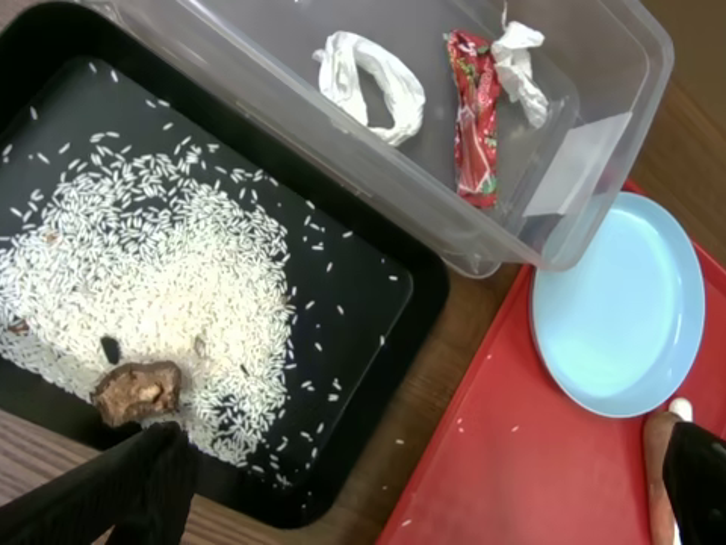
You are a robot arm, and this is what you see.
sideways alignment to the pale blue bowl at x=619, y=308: 16.3 cm to the right.
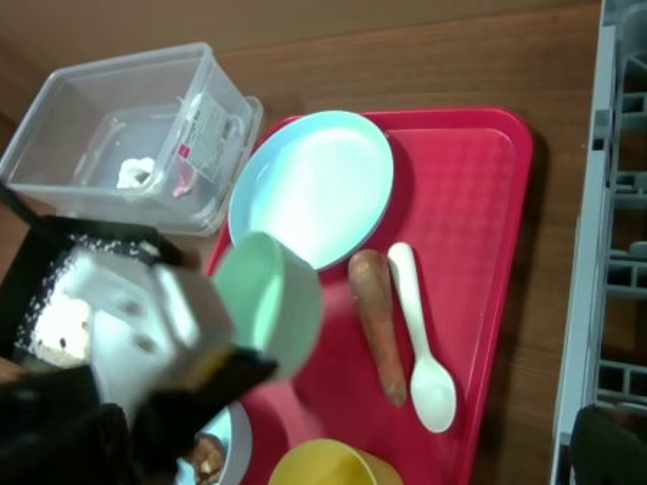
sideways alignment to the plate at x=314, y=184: 3.9 cm to the left.
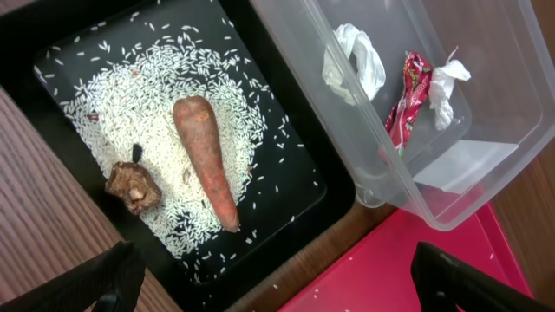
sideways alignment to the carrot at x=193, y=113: 6.7 cm to the left.
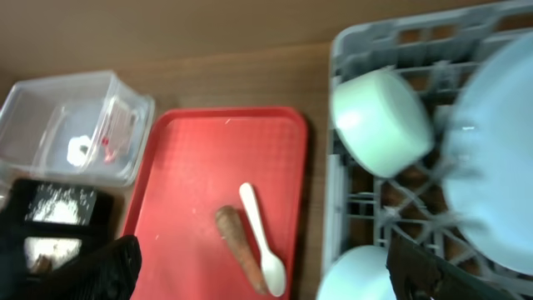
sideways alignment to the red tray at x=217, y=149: 8.0 cm to the left.
